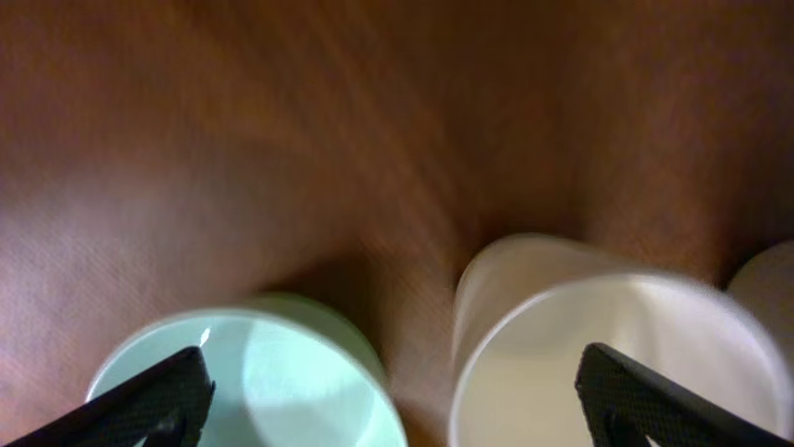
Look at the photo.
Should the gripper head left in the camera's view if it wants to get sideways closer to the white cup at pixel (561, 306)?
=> No
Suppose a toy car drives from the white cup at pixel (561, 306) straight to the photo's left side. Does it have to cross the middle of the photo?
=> Yes
